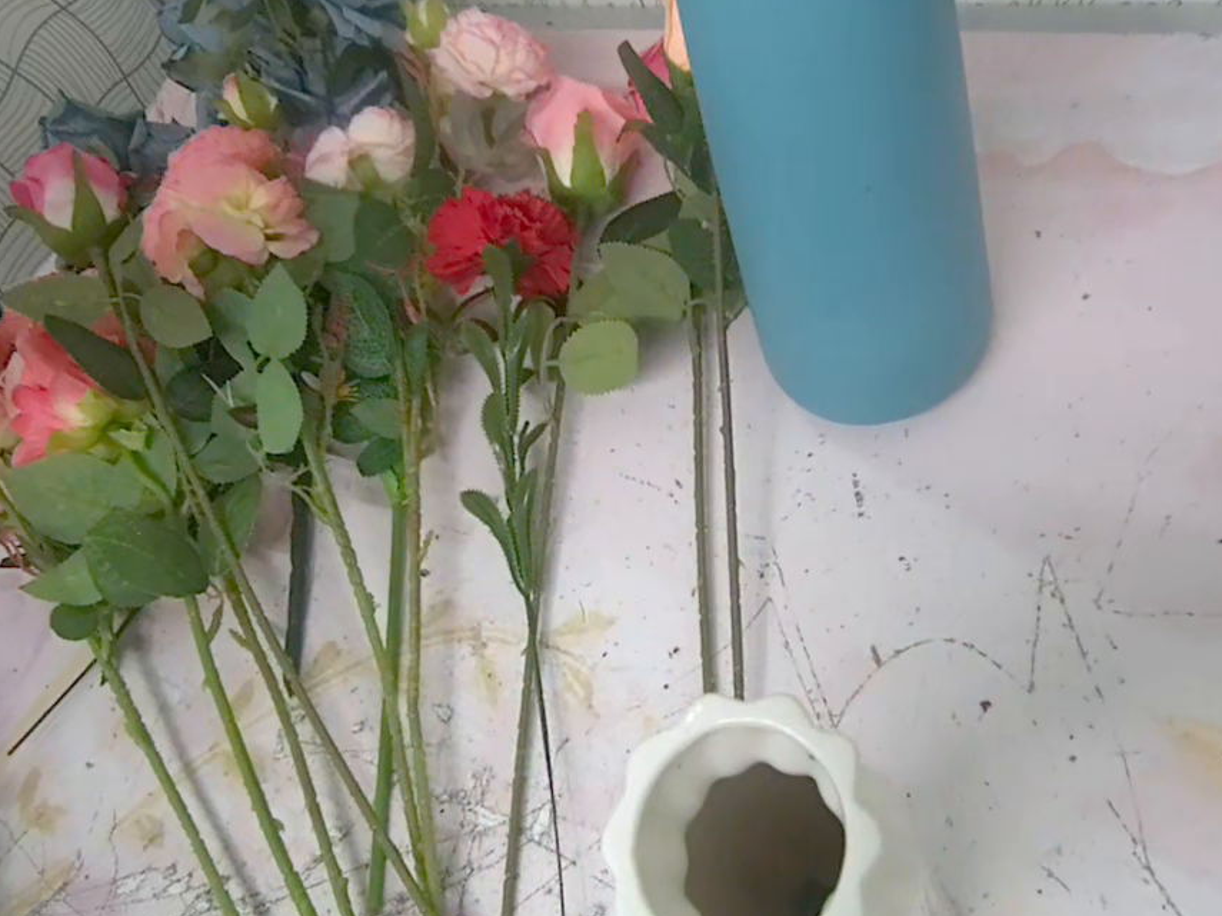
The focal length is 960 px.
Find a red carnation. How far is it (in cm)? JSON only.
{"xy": [473, 220], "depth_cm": 44.0}
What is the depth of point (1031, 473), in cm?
38.1
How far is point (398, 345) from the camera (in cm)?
45.9
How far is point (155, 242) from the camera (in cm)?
45.3
